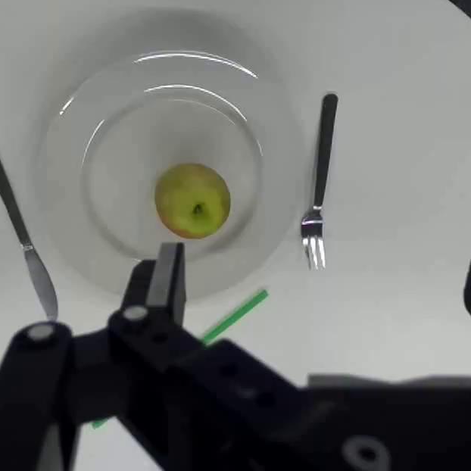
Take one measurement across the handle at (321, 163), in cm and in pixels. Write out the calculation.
True span: about 11.6 cm
Edges: (315, 207), (331, 93)
Span in the image = sqrt((331 - 315)^2 + (207 - 93)^2) = 115 px
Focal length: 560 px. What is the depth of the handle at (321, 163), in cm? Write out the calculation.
Distance = focal length * true span / span in the image = 560 * 11.6 / 115 = 56.5 cm
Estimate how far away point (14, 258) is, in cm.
51.3
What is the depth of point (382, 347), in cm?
67.1
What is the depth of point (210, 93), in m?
0.498
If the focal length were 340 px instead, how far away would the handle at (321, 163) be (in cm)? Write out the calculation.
Distance = focal length * true span / span in the image = 340 * 11.6 / 115 = 34.3 cm
